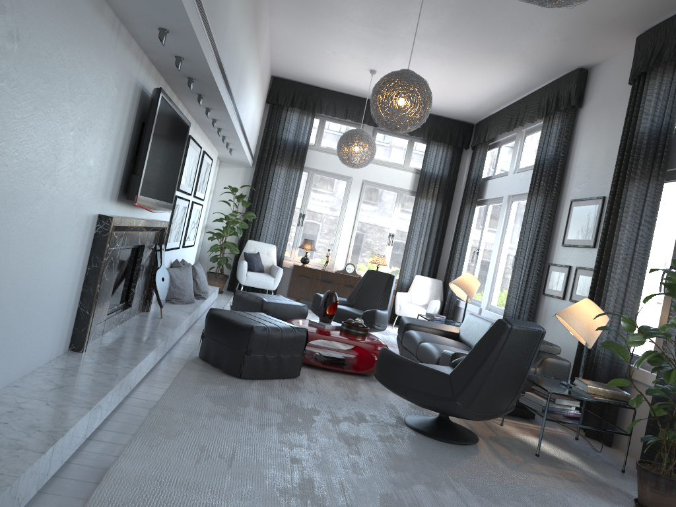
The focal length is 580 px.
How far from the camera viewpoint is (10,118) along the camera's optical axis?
2.02m

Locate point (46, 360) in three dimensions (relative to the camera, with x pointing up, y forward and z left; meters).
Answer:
(-0.64, 2.89, 1.44)

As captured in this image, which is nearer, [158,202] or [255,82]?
[158,202]

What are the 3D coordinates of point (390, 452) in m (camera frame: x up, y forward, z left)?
(-1.18, 3.11, -0.28)

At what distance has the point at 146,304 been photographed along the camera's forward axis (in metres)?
4.81

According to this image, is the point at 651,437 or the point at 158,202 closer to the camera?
the point at 651,437

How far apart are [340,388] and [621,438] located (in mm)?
2072

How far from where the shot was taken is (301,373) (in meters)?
4.46

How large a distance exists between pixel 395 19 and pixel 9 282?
4.54 metres

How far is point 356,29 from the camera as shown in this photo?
6227 mm

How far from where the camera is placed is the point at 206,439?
9.01 feet

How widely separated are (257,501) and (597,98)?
5030mm

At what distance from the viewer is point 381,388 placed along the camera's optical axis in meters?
4.49

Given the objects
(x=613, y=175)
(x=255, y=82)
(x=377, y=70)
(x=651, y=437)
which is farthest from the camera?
(x=377, y=70)

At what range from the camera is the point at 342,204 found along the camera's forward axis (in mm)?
9014

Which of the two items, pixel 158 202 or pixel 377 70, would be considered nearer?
pixel 158 202

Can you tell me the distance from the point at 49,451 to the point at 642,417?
149 inches

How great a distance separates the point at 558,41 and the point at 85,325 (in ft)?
15.4

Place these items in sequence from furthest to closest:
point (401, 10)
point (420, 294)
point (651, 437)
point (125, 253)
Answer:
1. point (420, 294)
2. point (401, 10)
3. point (125, 253)
4. point (651, 437)

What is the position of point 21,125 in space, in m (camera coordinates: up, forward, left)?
(0.38, 2.11, 1.14)

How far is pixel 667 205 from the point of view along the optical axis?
14.4 ft

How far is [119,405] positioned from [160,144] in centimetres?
167

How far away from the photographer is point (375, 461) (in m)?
2.92
